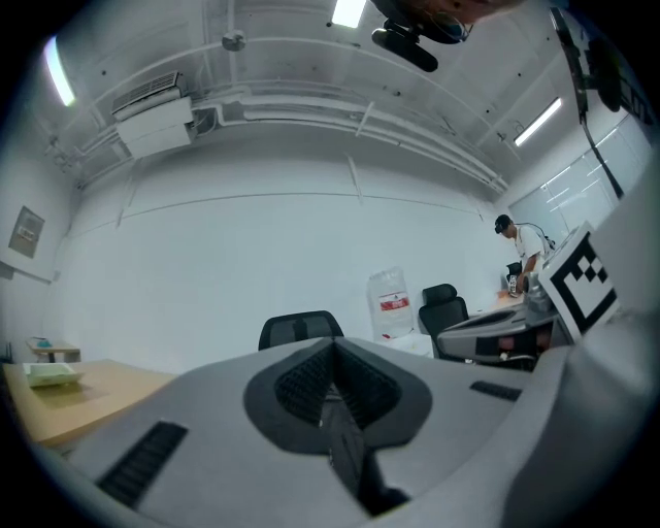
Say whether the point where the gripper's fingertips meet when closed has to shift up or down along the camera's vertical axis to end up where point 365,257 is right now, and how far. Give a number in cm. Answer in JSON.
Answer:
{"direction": "up", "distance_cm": 10.3}

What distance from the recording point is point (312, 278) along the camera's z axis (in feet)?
3.469

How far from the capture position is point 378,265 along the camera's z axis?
1.201 m

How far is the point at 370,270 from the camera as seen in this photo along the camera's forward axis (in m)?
1.172

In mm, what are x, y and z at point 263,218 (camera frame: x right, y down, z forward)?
(-515, -348, 1112)

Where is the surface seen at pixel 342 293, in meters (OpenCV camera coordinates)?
(0.083, 0.208, 1.073)

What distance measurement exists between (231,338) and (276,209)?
976mm

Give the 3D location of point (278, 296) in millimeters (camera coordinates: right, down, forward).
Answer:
(-338, 214, 974)

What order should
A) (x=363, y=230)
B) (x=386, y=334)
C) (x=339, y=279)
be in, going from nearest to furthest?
1. (x=386, y=334)
2. (x=339, y=279)
3. (x=363, y=230)

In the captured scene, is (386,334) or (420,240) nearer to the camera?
(386,334)

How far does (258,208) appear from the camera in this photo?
1.126 metres

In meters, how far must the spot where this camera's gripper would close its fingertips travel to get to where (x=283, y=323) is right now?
0.589

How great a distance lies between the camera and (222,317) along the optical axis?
2.786 ft

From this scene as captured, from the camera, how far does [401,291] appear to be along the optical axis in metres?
0.911

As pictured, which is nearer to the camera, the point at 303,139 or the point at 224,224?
the point at 224,224

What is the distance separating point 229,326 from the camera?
0.845 meters

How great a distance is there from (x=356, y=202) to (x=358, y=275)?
67.7 centimetres

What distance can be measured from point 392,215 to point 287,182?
40.07 inches

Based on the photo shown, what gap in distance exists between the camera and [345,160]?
1.525 m

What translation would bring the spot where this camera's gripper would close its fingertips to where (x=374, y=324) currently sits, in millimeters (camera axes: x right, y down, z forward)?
(291, 362, 893)

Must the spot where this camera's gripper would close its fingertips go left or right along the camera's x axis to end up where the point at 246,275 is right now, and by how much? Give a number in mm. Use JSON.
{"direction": "left", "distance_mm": 567}

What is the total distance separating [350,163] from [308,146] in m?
0.502

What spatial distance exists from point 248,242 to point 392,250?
1.140 metres

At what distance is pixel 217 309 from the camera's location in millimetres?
853

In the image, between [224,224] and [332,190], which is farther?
[332,190]

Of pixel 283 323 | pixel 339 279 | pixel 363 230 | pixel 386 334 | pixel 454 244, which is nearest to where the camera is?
pixel 283 323

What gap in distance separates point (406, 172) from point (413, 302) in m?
1.613
